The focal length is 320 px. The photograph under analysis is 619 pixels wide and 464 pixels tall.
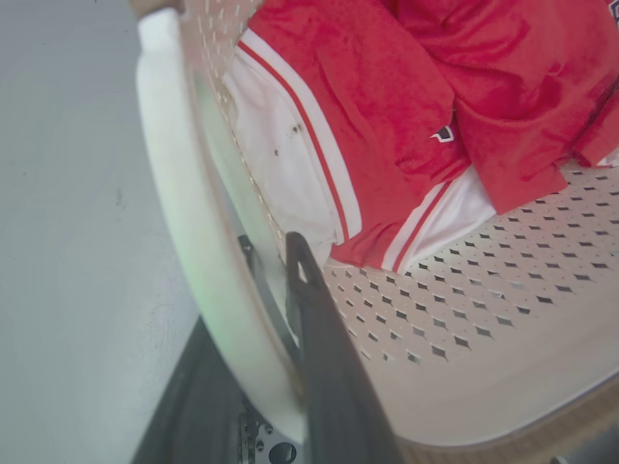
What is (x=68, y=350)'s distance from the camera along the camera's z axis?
0.38 metres

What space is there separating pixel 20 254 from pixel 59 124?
17.6 cm

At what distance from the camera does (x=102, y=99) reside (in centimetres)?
36.7

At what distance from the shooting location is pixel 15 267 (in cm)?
36.7

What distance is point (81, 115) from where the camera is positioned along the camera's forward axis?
36.4 centimetres

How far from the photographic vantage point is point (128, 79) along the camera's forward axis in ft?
1.21

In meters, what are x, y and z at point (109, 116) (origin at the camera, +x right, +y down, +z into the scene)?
(-0.251, -0.145, 0.367)

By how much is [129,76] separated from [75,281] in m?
0.27

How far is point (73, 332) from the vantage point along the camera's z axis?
383mm

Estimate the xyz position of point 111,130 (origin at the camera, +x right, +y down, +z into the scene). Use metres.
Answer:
(-0.246, -0.127, 0.365)

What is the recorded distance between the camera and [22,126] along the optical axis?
35.3 centimetres

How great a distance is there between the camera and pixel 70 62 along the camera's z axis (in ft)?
1.17

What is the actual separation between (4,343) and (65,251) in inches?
6.08

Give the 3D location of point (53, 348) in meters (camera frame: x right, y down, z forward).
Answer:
(-0.339, 0.156, 0.385)

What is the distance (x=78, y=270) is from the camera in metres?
0.38
